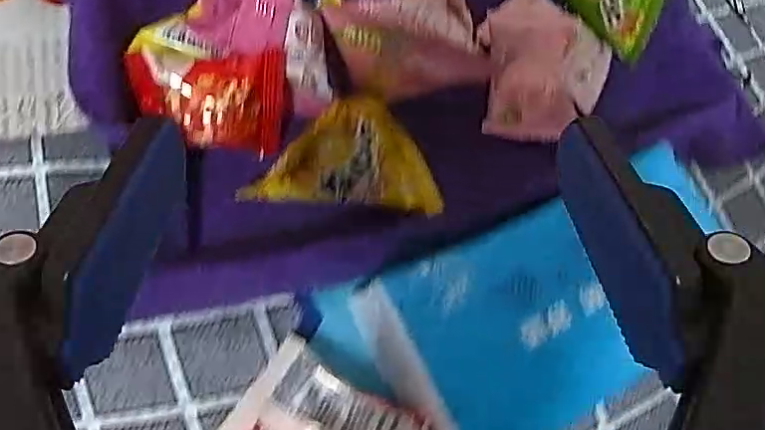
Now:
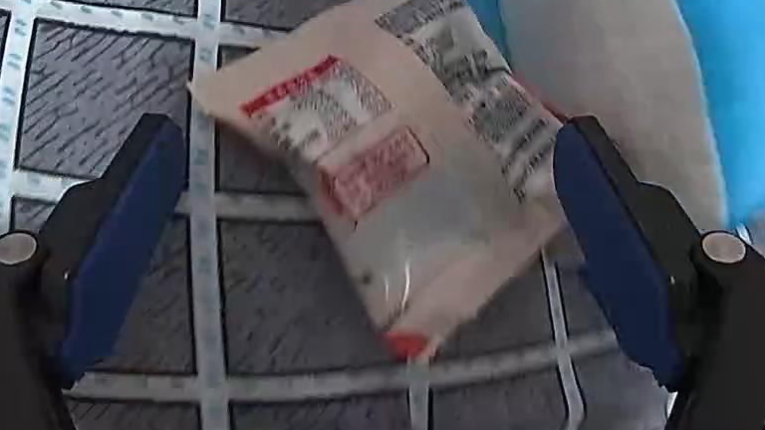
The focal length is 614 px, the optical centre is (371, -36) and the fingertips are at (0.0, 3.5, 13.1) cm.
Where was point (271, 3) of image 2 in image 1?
[216, 380]
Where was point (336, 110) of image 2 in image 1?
out of view
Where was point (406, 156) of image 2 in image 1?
out of view
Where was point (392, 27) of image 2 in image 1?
[283, 397]
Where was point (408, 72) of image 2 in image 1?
[297, 426]
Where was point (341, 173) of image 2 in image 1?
out of view
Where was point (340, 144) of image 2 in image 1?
out of view
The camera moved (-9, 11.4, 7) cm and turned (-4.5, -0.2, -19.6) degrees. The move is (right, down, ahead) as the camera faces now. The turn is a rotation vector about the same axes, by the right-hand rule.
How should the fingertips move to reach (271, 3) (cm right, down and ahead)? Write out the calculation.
In image 1: (216, 380)
Lens distortion: too large to triangulate
Depth by eye ≈ 14.4 cm
Right of the camera = (x - centre x) * depth / focal length = (271 - 371) * 14.4 / 614 = -2.3 cm
Down from the camera = (y - centre y) * depth / focal length = (3 - (-36)) * 14.4 / 614 = 0.9 cm
From the fingertips = (right, down, depth) - fingertips = (-2.3, 0.9, 14.4) - (0.0, 3.5, 13.1) = (-2.3, -2.6, 1.3) cm
Would closing now pinch that exact spot? no
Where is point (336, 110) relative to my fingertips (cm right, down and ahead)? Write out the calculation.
In image 1: out of view, so can't triangulate
Depth by eye ≈ 11.8 cm
Right of the camera = (x - centre x) * depth / focal length = (336 - 371) * 11.8 / 614 = -0.7 cm
Down from the camera = (y - centre y) * depth / focal length = (110 - (-36)) * 11.8 / 614 = 2.8 cm
From the fingertips = (right, down, depth) - fingertips = (-0.7, 2.8, 11.8) - (0.0, 3.5, 13.1) = (-0.7, -0.7, -1.3) cm
Would closing now pinch that exact spot? yes
